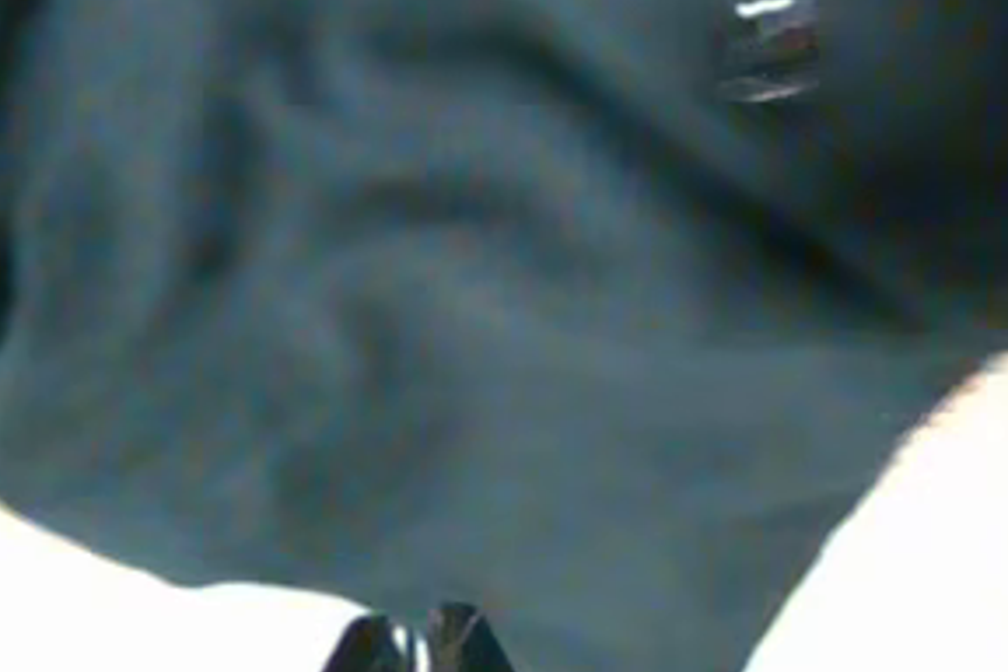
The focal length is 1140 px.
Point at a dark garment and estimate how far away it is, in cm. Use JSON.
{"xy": [414, 267], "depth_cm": 18.7}
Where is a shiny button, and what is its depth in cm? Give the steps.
Position in the image: (771, 54)
Endpoints: (722, 40), (817, 40)
Apparent span = 817 - 722 = 95 px
Real span ≈ 1.3 cm
Distance = focal length · real span / apparent span = 1140 · 1.3 / 95 = 15.6 cm
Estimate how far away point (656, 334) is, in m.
0.17
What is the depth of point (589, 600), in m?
0.19
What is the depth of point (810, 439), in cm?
17.3
